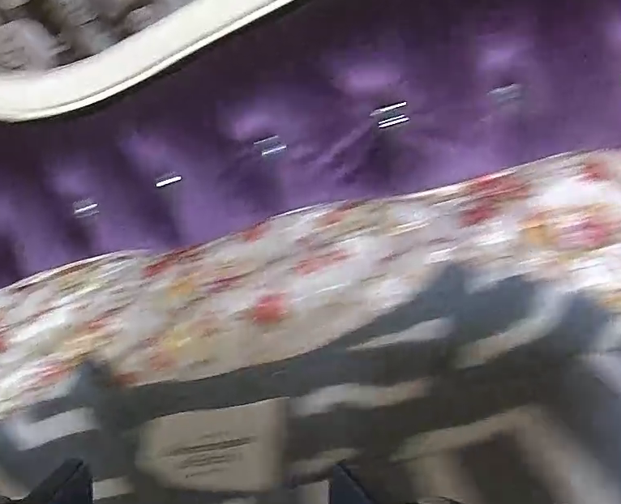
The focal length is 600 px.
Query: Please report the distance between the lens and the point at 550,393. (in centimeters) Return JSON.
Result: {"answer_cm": 22.0}
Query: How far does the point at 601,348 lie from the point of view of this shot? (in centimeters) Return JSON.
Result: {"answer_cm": 22.9}
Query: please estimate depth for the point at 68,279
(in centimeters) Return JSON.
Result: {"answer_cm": 47.7}
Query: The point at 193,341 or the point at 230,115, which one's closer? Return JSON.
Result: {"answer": "point at 193,341"}
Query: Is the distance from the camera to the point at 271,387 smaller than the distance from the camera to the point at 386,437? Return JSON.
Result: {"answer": false}
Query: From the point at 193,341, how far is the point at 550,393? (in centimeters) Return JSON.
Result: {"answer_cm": 20.6}
